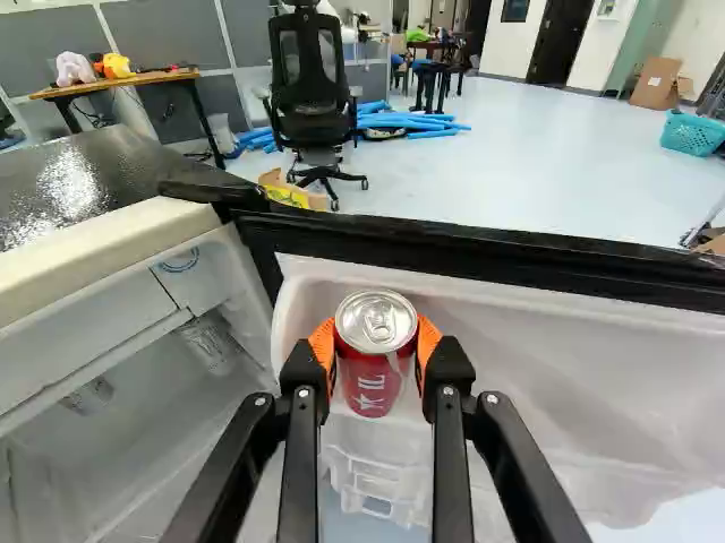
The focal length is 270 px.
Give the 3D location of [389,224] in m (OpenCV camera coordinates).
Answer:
(0.011, -0.040, 0.188)

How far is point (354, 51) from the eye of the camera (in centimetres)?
274.6

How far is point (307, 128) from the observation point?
63.39 inches

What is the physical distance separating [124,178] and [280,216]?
0.597 feet

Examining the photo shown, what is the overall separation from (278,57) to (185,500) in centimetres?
188.0

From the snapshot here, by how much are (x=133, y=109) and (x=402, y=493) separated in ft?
10.806

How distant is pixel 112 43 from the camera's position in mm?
1947

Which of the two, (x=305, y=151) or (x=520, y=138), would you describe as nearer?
(x=305, y=151)

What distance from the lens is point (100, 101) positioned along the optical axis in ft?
6.965

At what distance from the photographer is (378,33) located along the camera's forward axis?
2.077m

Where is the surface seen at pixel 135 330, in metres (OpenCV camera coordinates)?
(-0.254, 0.053, 0.285)

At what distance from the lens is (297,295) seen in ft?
0.675

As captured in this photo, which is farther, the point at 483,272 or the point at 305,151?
the point at 305,151

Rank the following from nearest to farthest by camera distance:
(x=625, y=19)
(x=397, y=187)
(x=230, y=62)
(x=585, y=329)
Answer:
(x=585, y=329) → (x=397, y=187) → (x=230, y=62) → (x=625, y=19)

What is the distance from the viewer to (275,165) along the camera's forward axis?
237.3cm

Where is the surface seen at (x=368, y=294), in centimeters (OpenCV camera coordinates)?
(-0.4, 0.9, 18.4)

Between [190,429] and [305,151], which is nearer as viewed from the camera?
[190,429]

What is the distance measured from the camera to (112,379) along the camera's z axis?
0.491 metres

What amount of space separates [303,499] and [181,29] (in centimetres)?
327.5

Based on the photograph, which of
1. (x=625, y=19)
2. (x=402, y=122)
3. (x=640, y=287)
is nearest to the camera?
(x=640, y=287)

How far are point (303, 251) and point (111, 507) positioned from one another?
23.44 inches

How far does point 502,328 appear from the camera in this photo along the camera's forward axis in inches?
8.16

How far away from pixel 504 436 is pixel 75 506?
711 millimetres
